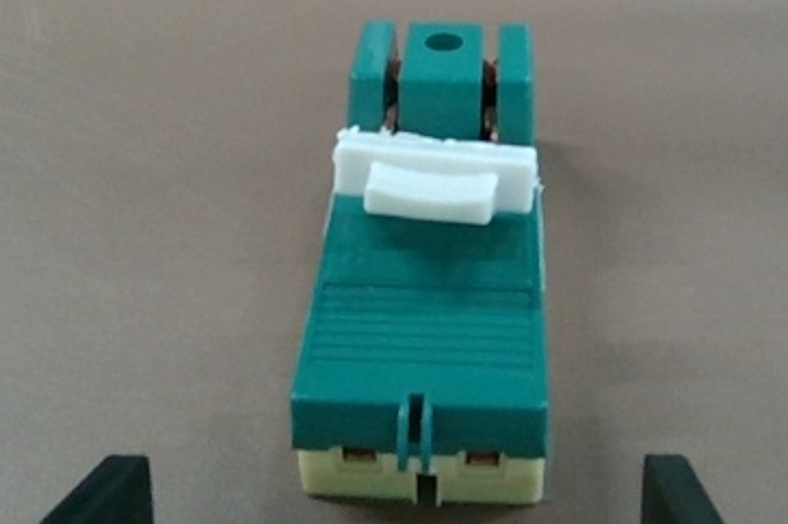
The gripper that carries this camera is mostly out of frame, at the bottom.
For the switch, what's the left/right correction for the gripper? It comes to 5 mm right.
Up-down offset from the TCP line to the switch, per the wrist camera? Target offset 41 mm up.
